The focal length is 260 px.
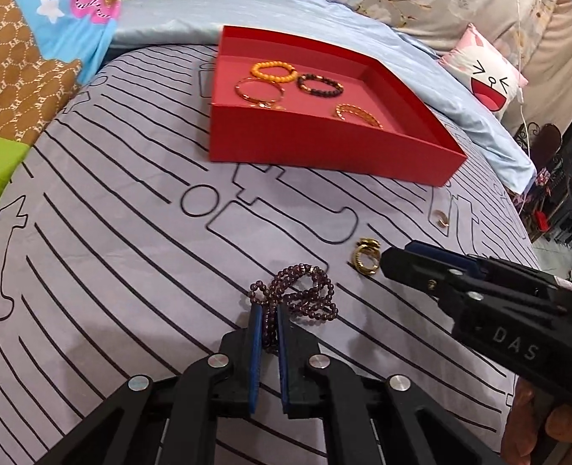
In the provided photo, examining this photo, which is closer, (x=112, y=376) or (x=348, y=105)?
(x=112, y=376)

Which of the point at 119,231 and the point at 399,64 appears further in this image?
the point at 399,64

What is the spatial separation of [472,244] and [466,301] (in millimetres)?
189

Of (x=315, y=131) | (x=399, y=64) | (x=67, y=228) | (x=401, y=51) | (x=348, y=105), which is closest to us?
(x=67, y=228)

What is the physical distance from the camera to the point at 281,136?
16.9cm

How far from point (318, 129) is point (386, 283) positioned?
0.373ft

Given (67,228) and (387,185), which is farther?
(387,185)

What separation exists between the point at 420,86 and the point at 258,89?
0.344m

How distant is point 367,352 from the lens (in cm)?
13.6

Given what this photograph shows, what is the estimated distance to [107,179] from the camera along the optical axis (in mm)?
148

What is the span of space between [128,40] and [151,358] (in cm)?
42.2

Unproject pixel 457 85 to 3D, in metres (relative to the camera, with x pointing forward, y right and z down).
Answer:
(0.683, 0.635, -0.539)

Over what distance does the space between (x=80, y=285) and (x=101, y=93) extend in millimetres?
219

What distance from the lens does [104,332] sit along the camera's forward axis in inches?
3.99

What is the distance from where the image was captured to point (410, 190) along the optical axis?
22.7 centimetres

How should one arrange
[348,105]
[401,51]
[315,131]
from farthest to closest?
1. [401,51]
2. [348,105]
3. [315,131]

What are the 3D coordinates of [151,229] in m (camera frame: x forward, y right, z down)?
(0.139, -0.079, -0.002)

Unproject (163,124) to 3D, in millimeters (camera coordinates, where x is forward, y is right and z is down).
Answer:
(191, -103, -94)

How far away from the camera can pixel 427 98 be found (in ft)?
1.326

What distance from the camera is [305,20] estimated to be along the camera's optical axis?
447mm

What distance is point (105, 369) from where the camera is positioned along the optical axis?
0.302 ft

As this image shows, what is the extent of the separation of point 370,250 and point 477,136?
1.819 feet

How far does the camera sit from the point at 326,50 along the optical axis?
1.027 feet
